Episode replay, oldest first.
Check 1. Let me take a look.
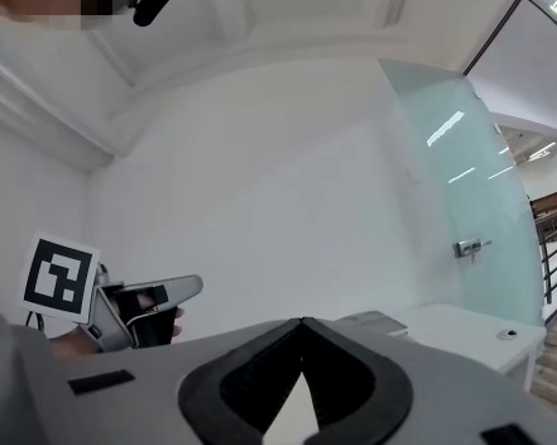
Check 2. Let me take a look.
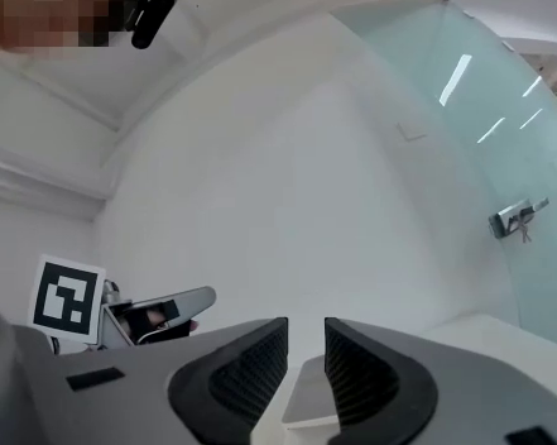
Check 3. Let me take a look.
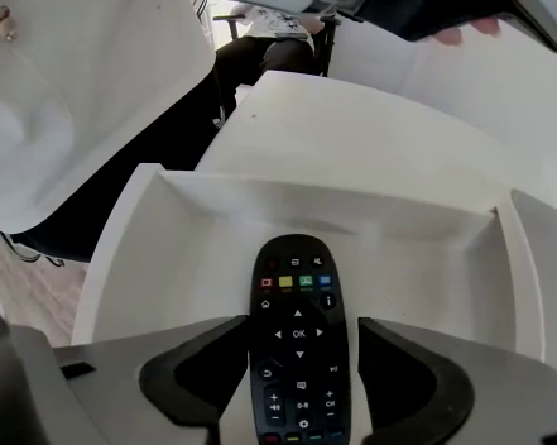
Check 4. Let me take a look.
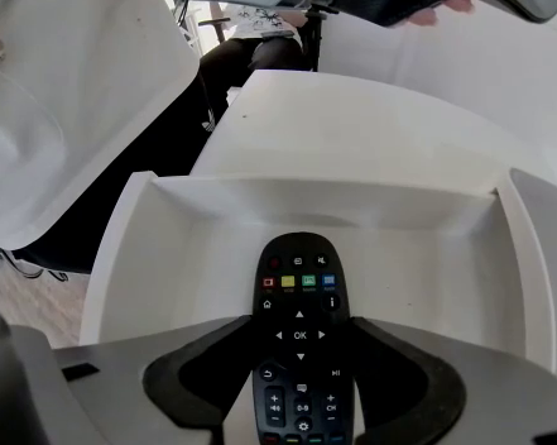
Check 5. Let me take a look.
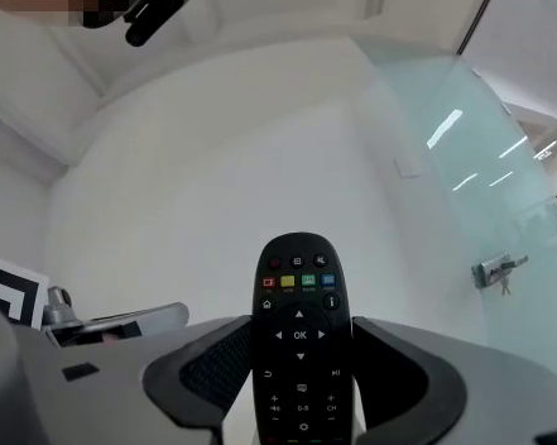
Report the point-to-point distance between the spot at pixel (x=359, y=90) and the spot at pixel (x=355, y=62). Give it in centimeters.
27.9

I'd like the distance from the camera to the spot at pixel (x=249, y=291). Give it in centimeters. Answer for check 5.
57.9

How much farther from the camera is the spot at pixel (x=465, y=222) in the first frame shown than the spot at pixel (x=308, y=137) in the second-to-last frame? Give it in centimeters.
55.3

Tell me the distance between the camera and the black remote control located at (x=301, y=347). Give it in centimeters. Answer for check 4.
8.7

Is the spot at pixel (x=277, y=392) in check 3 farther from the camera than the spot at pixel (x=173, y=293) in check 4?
no

